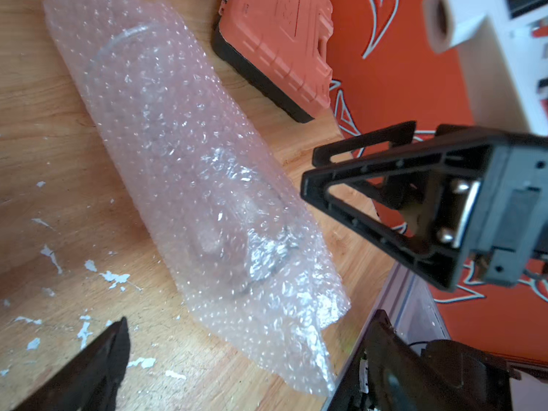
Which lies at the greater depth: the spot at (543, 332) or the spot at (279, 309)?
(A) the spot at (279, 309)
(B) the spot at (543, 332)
(B) the spot at (543, 332)
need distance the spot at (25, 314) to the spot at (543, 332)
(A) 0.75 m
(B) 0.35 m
(A) 0.75 m
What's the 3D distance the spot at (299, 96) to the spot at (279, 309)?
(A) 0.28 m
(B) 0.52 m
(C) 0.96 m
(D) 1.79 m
(A) 0.28 m
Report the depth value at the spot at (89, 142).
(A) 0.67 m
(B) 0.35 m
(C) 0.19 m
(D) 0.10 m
(C) 0.19 m
